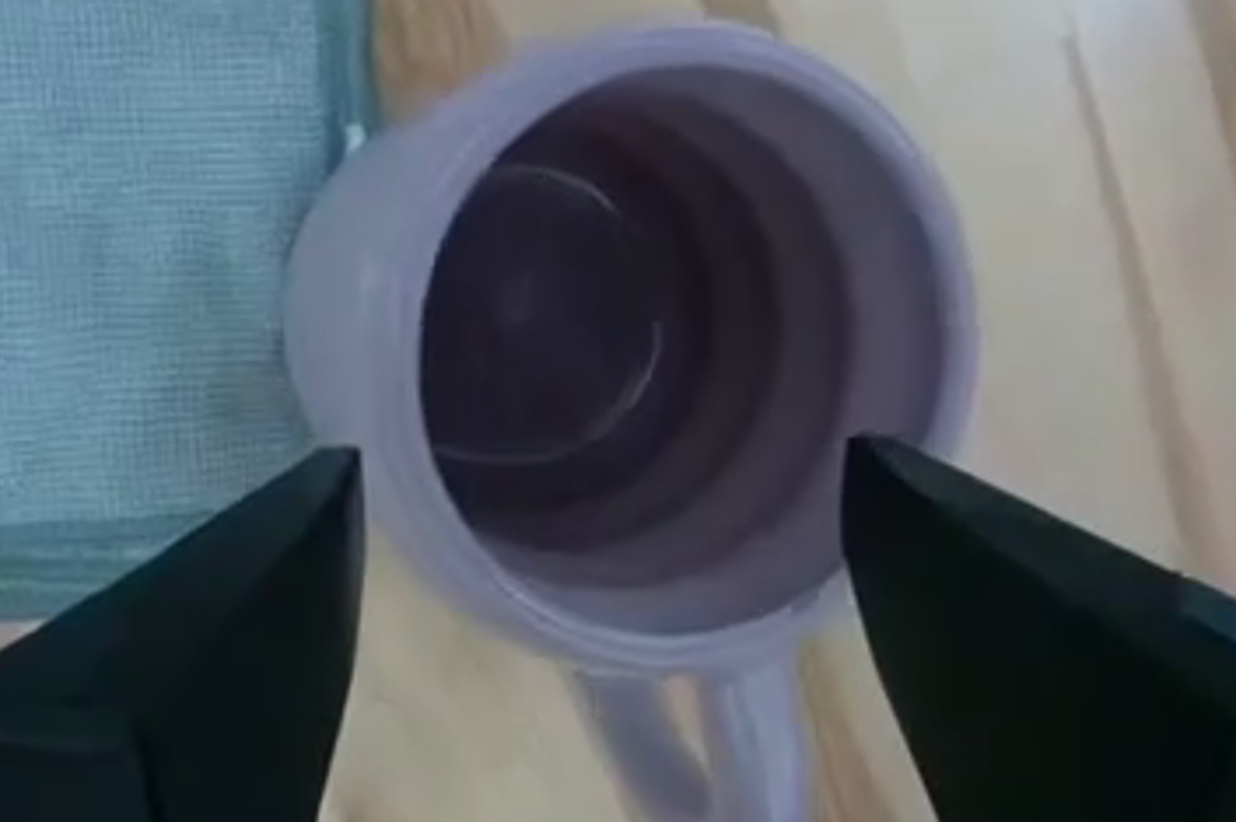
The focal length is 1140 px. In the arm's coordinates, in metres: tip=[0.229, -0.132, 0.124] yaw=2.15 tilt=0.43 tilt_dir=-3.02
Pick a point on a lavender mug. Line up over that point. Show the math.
Lavender mug: pixel (642, 337)
Spot straight below the gripper: (431, 411)
Gap right in the picture ≈ 0.042 m
Gap up in the picture ≈ 0.015 m
Picture right, in the arm's axes = (cos(yaw), sin(yaw)) = (cos(2.15), sin(2.15)) = (-0.547, 0.837)
Picture up, in the arm's axes = (-sin(yaw), cos(yaw)) = (-0.837, -0.547)
Move = gap right * picture right + gap up * picture up = 0.042 * (-0.547, 0.837) + 0.015 * (-0.837, -0.547) = (-0.036, 0.027) m
New position = tip + move = (0.229, -0.132) + (-0.036, 0.027) = (0.193, -0.105) m
Length of the move = sqrt((-0.036)^2 + 0.027^2) = 0.045 m
Lined up already (within 0.02 m)? 0.045 >= 0.02, so no
